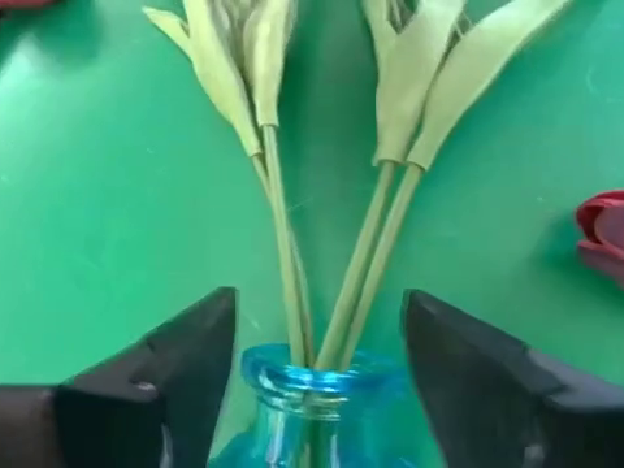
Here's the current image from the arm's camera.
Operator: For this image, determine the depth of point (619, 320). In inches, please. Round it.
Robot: around 6in
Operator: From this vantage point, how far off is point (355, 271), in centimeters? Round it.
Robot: around 14cm
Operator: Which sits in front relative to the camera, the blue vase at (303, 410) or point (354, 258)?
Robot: the blue vase at (303, 410)
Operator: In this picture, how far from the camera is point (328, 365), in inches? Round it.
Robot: around 5in
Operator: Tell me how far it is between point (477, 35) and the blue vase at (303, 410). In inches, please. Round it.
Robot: around 5in
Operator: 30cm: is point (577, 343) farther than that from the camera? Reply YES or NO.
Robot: NO
